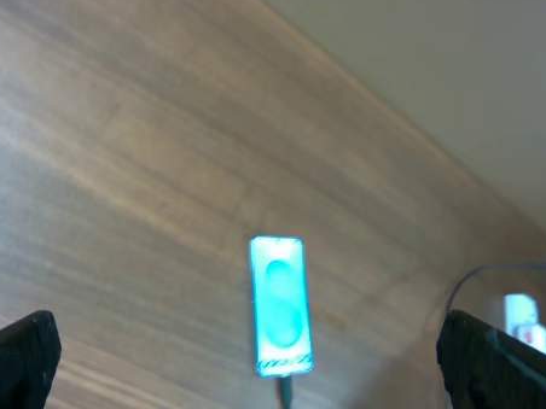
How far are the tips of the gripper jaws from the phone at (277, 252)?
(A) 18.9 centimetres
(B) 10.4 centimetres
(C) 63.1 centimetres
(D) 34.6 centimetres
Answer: (D) 34.6 centimetres
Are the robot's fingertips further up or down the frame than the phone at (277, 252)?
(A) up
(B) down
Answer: (B) down
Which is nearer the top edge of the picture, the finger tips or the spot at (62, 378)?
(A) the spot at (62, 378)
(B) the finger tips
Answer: (B) the finger tips
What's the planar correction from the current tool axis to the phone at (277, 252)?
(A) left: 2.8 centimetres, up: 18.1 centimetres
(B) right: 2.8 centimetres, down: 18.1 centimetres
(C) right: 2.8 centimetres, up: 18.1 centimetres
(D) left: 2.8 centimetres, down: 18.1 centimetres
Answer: (B) right: 2.8 centimetres, down: 18.1 centimetres
